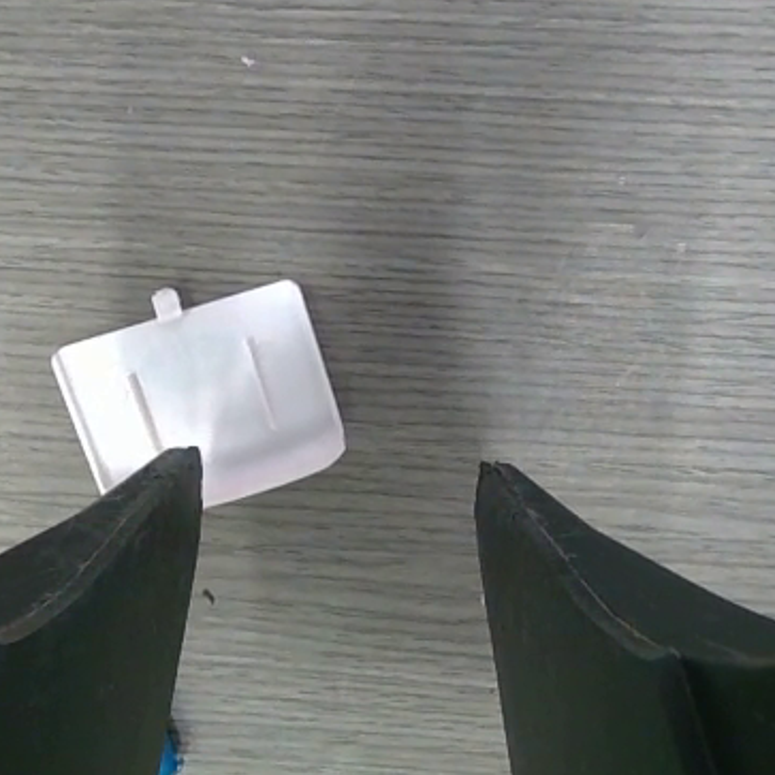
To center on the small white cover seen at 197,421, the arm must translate left.
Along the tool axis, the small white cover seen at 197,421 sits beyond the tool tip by 13 mm.
